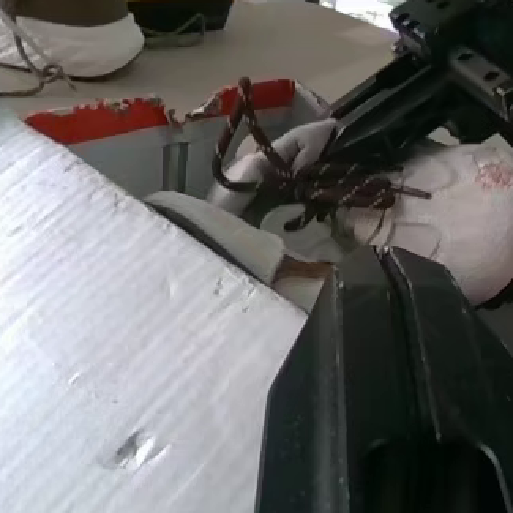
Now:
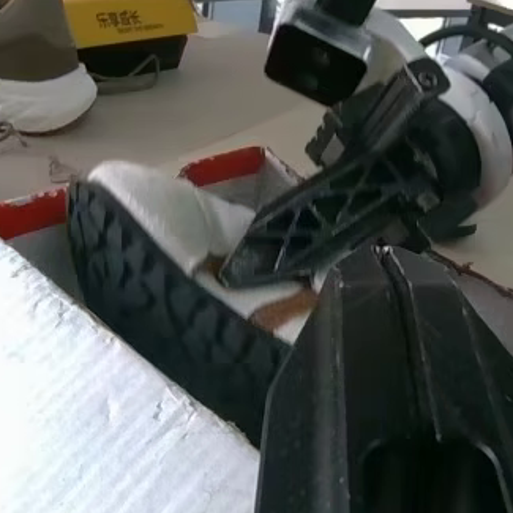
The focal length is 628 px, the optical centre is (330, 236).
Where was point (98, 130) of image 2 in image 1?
[144, 80]
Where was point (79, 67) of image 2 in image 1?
[128, 15]
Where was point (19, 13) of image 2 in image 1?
out of view
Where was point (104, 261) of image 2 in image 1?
moved
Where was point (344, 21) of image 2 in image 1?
moved
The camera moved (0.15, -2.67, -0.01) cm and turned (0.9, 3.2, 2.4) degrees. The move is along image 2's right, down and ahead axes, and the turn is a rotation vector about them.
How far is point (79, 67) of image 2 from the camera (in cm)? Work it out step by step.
Same point in image 1: (128, 15)
Lens distortion: small
Without the rotation = (128, 15) rotated by (-0.9, -3.2, -2.4) degrees = (81, 31)
Disparity in y = 31 - 67 = -36 px
Pixels from centre = 31 - 236 = -205 px
Depth = (focal length * move down - pixels from centre * move ahead) / disparity = (628 * (-2.67) - (-205) * (-0.01)) / (-36) = (-1676.76 - 2.05) / (-36) = -1678.81 / (-36) = 46.6 cm
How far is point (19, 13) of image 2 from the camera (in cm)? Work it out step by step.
Same point in image 1: out of view, so can't triangulate
Depth by eye: about 42.8 cm
